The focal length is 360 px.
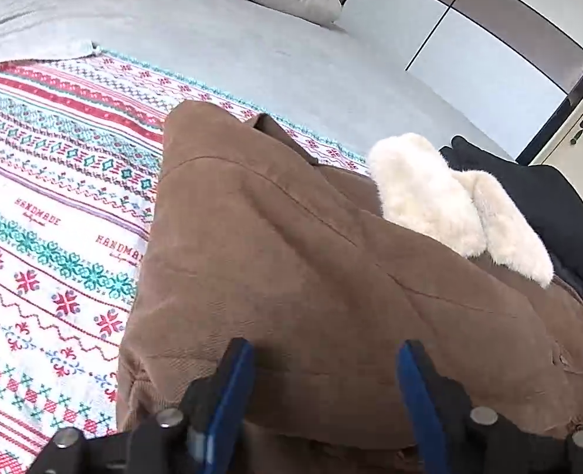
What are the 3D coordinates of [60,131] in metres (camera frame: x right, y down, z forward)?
(-0.191, -0.088, 0.244)

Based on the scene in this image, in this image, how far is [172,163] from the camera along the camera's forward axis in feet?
0.655

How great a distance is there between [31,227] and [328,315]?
0.180m

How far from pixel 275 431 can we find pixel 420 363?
0.225 ft

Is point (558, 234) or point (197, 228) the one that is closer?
point (197, 228)

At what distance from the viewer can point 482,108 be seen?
5.945ft

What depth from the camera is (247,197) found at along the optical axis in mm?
175

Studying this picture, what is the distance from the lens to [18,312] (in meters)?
0.142

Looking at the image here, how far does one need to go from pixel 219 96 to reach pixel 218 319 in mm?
337

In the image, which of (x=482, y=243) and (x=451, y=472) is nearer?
(x=451, y=472)

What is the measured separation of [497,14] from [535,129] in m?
0.725

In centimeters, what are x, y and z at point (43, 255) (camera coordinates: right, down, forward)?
(-14.2, 0.8, 17.1)

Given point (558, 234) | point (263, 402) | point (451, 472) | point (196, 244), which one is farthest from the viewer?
point (558, 234)

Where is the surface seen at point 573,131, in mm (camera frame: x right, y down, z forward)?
(1948, -784, 1882)

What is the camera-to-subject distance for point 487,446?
0.058 m

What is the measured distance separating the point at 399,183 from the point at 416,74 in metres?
2.024

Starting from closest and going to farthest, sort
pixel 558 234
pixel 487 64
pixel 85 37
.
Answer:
pixel 85 37 → pixel 558 234 → pixel 487 64

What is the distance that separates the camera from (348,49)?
1.082 m

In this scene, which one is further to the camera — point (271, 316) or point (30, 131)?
point (30, 131)

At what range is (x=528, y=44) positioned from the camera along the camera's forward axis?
59.24 inches

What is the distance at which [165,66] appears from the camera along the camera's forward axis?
1.334ft

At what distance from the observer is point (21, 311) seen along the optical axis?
14.3 cm
